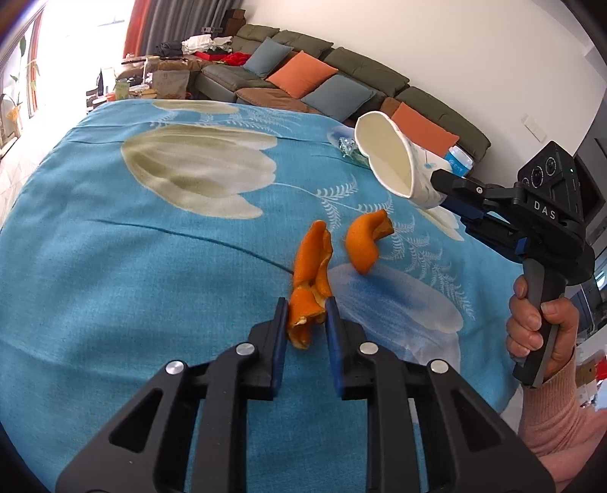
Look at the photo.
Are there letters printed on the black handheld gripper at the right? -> Yes, it says DAS.
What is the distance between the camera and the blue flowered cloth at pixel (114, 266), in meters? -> 0.099 m
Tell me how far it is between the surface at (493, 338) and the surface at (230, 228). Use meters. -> 0.280 m
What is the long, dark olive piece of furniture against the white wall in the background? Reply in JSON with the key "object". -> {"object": "sofa"}
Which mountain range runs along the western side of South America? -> The Andes
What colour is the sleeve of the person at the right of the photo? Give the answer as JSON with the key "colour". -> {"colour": "pink"}
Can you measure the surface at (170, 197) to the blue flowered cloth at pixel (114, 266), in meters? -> 0.067 m
